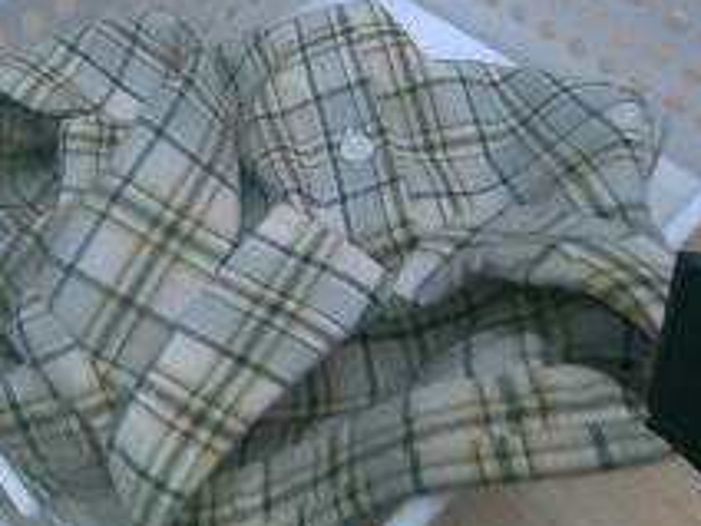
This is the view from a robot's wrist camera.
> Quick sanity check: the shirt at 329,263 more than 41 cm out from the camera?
no
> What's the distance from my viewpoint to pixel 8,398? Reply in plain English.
That's 18.0 cm.
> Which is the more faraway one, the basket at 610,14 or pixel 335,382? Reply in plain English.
Probably the basket at 610,14.
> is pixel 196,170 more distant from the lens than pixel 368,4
no
